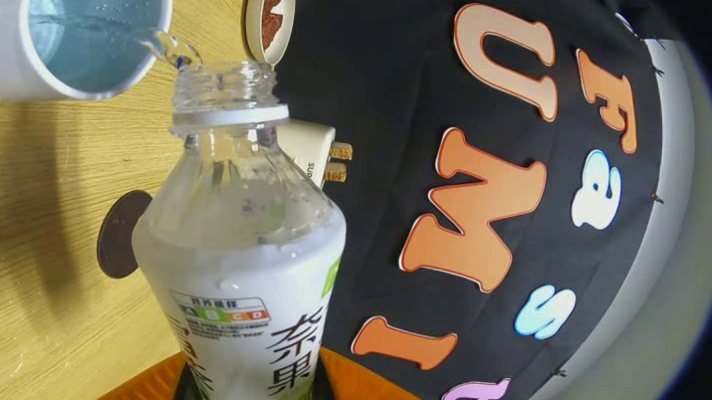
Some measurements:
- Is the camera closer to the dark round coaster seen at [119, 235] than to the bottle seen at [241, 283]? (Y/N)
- N
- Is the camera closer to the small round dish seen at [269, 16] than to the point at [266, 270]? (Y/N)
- N
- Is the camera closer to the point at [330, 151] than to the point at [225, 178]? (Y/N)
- N
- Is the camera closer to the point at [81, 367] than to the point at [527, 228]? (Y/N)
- Y
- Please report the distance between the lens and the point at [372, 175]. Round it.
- 0.69 m
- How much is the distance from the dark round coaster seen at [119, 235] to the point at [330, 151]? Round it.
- 0.39 m
